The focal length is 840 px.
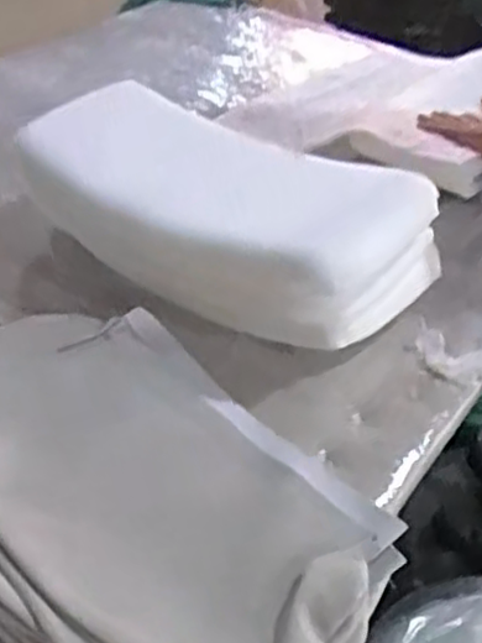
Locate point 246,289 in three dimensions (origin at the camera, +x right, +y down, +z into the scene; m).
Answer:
(0.005, -0.029, 0.846)

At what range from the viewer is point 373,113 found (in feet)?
4.526

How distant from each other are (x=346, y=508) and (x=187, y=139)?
19.77 inches

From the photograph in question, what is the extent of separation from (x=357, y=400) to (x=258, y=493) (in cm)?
18.7

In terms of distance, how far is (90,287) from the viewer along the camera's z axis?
39.77 inches

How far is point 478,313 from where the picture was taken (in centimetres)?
99.9

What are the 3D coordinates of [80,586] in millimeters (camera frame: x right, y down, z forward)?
(-123, 204, 621)

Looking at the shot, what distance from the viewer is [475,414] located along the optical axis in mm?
1892

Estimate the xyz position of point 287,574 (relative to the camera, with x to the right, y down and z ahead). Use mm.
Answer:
(36, 198, 639)

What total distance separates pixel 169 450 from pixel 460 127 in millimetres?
727

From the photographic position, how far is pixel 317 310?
81.9cm

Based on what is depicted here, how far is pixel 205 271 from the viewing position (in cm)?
84.9

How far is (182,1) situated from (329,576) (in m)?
1.469

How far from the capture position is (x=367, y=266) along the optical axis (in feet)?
2.652

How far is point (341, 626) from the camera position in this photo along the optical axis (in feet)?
1.935

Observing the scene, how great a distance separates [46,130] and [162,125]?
0.134 metres

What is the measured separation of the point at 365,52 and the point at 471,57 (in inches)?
9.24

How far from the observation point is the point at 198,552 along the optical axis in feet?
2.151
